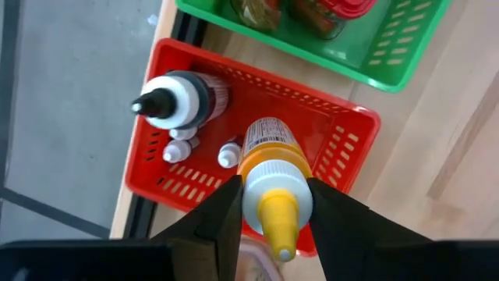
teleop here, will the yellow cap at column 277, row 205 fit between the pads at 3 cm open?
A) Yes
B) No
A

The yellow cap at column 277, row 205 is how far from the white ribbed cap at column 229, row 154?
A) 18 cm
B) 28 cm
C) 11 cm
C

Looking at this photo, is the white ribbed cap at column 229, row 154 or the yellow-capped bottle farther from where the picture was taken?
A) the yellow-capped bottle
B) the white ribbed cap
B

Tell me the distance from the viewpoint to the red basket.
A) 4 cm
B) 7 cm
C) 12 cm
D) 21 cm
D

